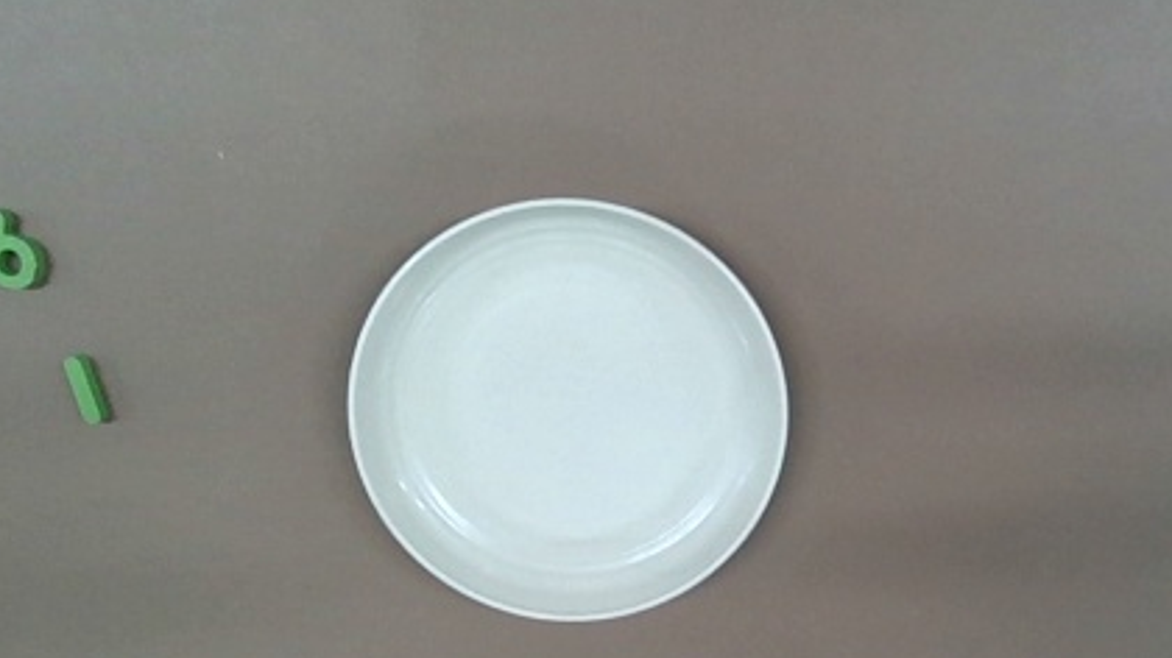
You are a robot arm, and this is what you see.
[INFO] estimated width of the beige plate: 0.200 m
[INFO] depth at the beige plate: 0.510 m
